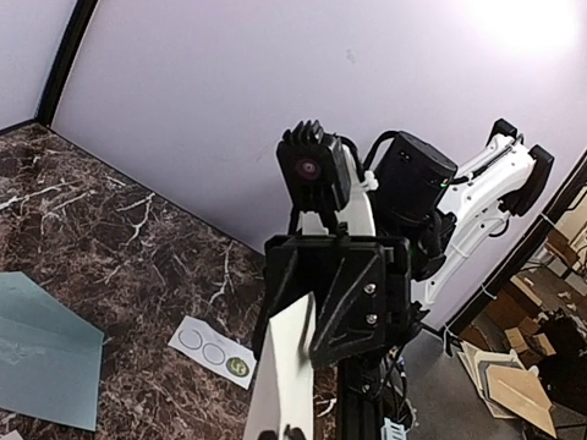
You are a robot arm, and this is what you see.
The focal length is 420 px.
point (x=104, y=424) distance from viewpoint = 0.35 m
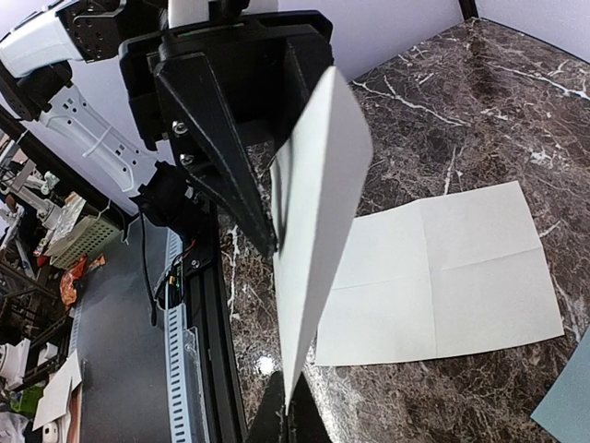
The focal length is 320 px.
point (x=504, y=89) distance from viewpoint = 0.38 m
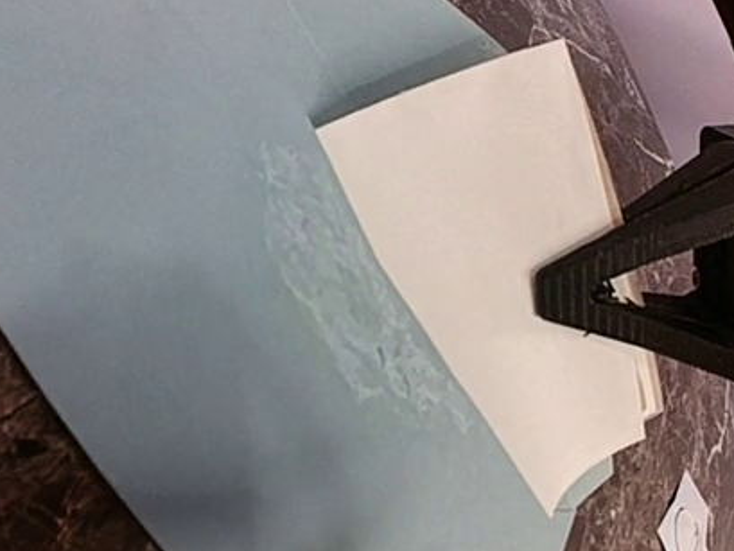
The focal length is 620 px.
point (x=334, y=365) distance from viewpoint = 0.13 m
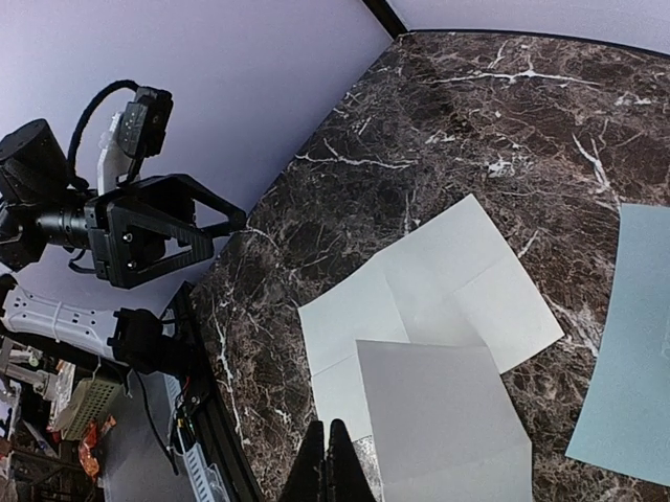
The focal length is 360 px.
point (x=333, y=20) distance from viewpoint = 0.62 m
